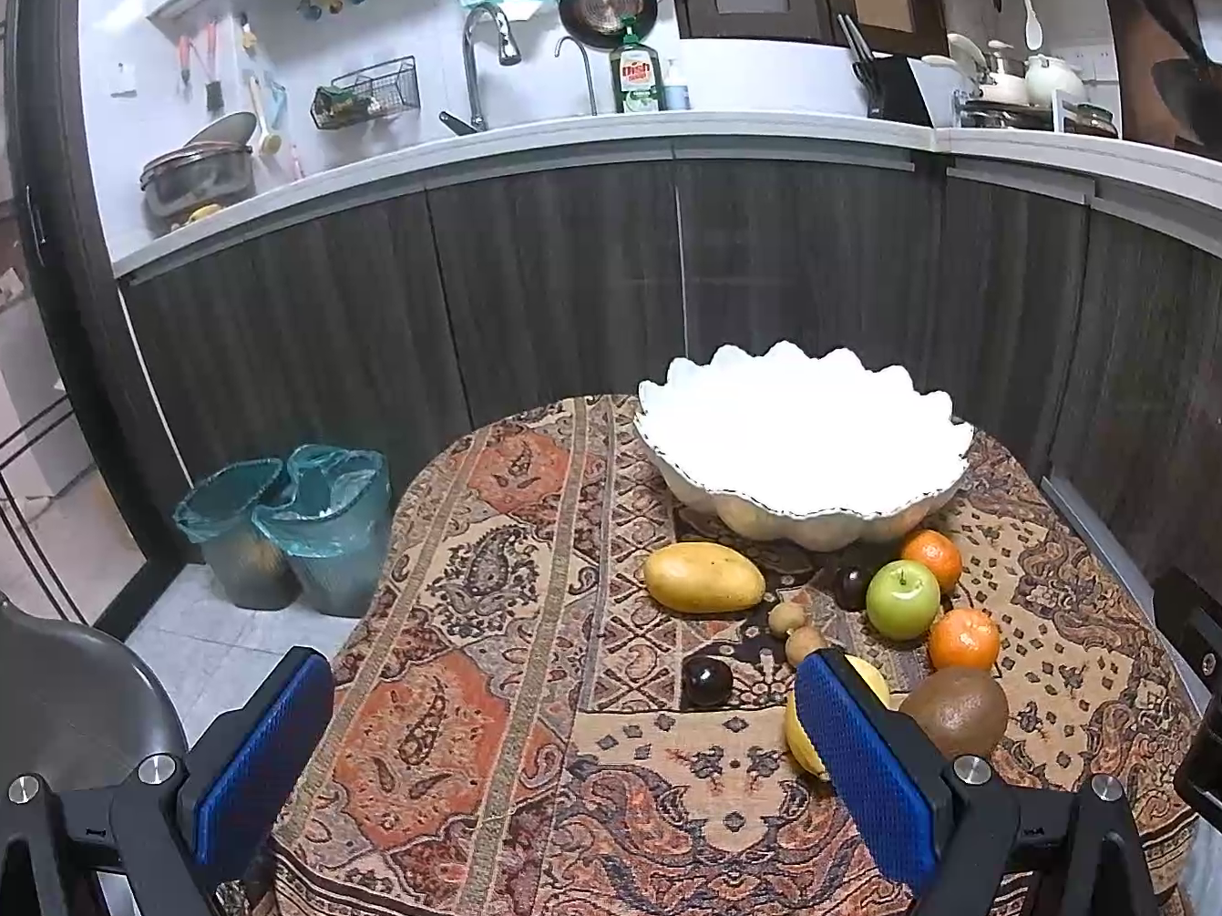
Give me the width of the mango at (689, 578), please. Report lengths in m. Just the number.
0.045
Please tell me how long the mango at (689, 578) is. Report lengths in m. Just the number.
0.076
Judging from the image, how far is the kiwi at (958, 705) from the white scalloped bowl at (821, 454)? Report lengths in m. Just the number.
0.303
